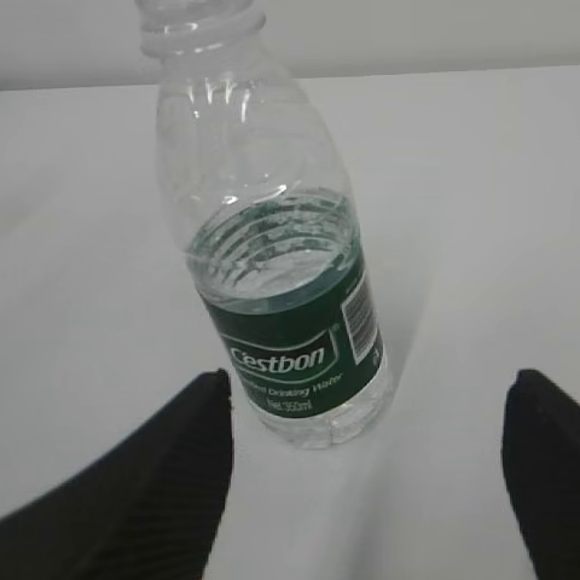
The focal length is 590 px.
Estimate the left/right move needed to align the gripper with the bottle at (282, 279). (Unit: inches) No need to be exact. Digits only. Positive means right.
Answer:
-1
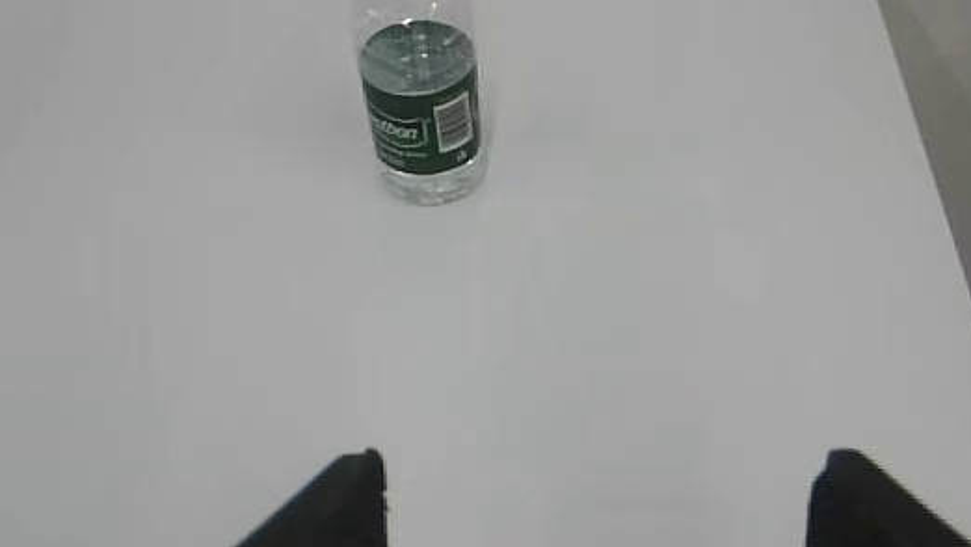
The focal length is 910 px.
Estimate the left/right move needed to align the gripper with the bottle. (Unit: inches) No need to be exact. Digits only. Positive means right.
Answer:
-3
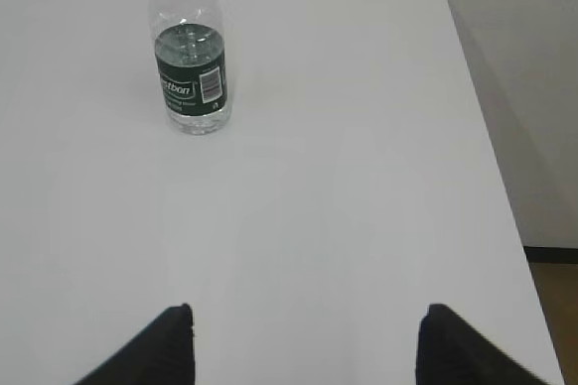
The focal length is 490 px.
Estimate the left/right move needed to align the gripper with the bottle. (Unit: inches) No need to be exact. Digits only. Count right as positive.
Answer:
-3
